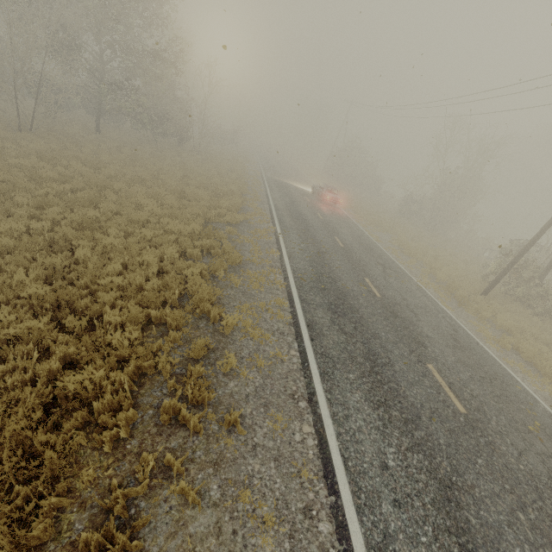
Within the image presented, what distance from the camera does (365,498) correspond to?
436cm

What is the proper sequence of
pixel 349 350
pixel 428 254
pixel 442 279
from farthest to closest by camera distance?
pixel 428 254 → pixel 442 279 → pixel 349 350

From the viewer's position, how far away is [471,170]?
83.1ft

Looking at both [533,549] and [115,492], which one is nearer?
[115,492]

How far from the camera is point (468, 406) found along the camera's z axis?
6.80 meters

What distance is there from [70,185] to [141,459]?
1163 centimetres

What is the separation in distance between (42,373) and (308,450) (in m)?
4.72

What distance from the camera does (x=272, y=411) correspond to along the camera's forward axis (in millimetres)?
5406

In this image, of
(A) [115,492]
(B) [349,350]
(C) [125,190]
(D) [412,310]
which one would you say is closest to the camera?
(A) [115,492]

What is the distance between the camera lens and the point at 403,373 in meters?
7.18

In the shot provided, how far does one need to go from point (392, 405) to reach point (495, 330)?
30.5 feet

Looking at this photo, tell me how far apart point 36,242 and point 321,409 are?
847cm

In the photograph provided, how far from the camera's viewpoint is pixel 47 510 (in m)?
3.37

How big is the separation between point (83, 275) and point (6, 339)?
2.18 m

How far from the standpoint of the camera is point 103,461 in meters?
3.99

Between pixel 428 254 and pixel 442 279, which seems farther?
pixel 428 254

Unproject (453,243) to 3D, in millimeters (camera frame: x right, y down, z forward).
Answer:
(17791, -3246, 27703)

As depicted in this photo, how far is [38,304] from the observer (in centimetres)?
600

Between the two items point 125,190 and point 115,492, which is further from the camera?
point 125,190
